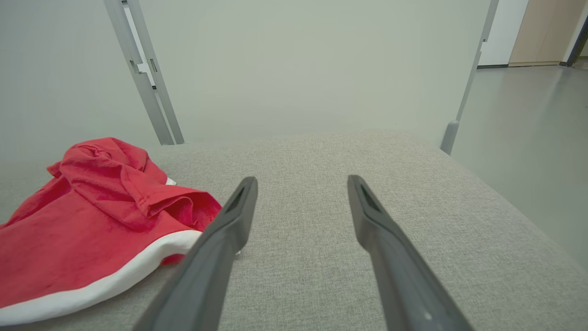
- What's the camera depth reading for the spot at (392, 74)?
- 0.703 m
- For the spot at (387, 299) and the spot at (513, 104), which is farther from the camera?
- The spot at (513, 104)
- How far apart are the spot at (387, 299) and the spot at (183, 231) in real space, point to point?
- 0.184 m
